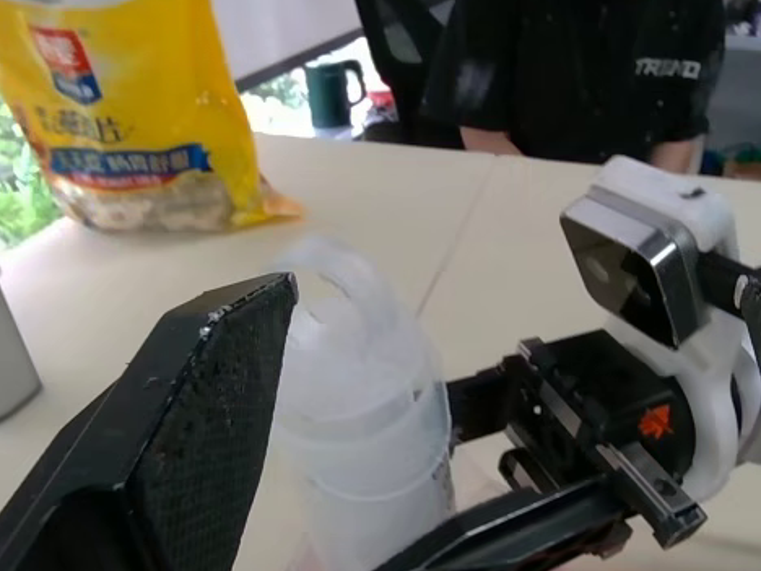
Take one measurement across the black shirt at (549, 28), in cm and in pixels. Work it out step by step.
Actual size ≈ 41.8 cm
Endpoints: (454, 8), (718, 64)
Size in pixels = √((718 − 454)² + (64 − 8)²) = 270 px
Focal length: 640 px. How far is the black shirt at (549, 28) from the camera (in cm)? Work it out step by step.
Distance from the camera = focal length × actual size / size in pixels = 640 × 41.8 / 270 = 99.1 cm
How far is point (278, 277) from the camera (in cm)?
9.6
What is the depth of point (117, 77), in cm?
46.8
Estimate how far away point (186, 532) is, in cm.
6.6
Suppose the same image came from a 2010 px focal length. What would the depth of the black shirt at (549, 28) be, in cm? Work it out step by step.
Distance from the camera = focal length × actual size / size in pixels = 2010 × 41.8 / 270 = 311.2 cm
